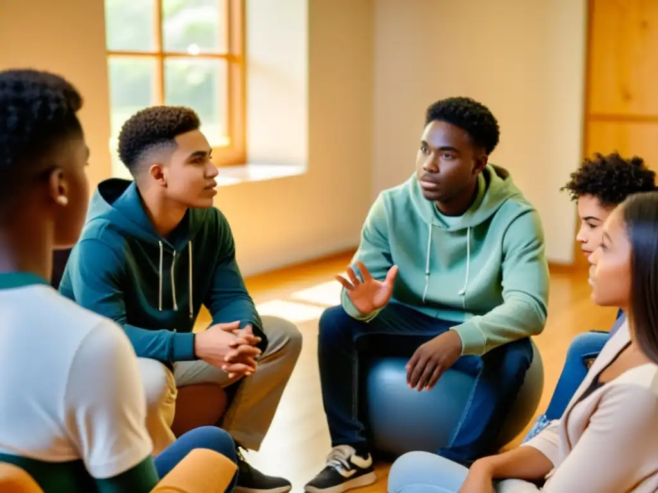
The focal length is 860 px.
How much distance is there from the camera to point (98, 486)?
100 cm

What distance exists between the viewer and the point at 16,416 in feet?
3.02

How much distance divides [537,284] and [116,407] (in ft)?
5.19

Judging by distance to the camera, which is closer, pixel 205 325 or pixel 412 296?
pixel 412 296

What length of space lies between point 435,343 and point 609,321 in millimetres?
2224

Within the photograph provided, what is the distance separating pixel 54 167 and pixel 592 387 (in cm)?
87

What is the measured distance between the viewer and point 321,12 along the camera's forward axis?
204 inches

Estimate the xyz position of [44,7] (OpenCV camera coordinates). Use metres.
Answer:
(-1.20, -1.01, 3.64)

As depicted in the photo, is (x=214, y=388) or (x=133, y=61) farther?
(x=133, y=61)

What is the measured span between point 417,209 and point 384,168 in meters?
3.33

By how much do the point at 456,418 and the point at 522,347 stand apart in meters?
0.26

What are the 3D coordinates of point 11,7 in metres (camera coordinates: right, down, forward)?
(-1.29, -0.98, 3.51)

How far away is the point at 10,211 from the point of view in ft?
3.22

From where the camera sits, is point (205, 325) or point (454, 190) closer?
point (454, 190)

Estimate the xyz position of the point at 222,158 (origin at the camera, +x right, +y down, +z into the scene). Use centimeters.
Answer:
(-64, -53, 519)

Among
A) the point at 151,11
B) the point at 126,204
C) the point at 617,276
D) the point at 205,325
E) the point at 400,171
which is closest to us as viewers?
the point at 617,276

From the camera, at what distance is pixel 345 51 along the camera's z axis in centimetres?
546

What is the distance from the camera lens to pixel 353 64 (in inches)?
219

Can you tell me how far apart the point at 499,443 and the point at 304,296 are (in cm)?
224

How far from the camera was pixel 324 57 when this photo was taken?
5.27 meters

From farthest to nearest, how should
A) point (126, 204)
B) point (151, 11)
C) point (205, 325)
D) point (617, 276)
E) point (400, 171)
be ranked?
point (400, 171)
point (151, 11)
point (205, 325)
point (126, 204)
point (617, 276)

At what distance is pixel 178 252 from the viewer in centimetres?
224

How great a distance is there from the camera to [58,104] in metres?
1.01
